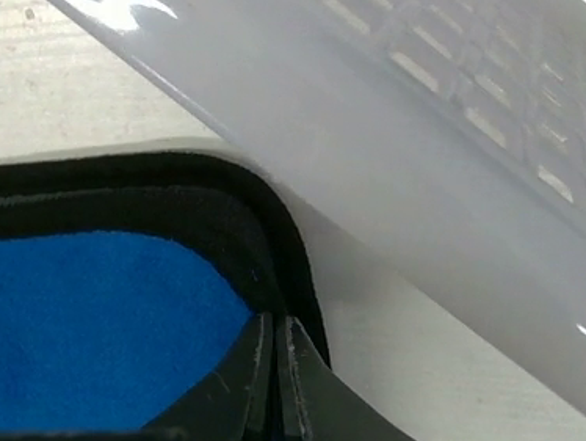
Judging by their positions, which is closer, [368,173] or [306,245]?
[368,173]

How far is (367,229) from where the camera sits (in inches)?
2.46

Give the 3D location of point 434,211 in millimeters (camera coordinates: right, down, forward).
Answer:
(14, -1, 62)

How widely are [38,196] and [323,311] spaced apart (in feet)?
0.303

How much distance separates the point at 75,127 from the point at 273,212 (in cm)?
6.3

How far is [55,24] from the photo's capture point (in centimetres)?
17.2

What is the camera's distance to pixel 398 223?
6.2 centimetres

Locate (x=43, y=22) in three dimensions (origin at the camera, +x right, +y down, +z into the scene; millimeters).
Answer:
(-70, -55, 173)

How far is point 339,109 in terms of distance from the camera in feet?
0.206

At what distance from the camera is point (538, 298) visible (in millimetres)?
62

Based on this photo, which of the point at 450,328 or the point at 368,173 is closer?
the point at 368,173

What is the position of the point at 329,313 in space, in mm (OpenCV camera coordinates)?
(11, 28, 184)

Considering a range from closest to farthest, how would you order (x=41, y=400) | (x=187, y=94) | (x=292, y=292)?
(x=187, y=94), (x=292, y=292), (x=41, y=400)

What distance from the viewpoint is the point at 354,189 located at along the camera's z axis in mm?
62

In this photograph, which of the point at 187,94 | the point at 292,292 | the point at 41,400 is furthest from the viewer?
the point at 41,400

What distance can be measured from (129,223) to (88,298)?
0.029 m

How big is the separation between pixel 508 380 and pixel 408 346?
0.101 feet

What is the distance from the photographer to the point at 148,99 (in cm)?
17.4

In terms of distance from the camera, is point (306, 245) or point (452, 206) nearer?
point (452, 206)

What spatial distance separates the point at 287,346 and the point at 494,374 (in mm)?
84

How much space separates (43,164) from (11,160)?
0.012 meters

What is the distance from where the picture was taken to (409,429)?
8.0 centimetres

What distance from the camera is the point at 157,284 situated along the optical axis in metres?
0.182
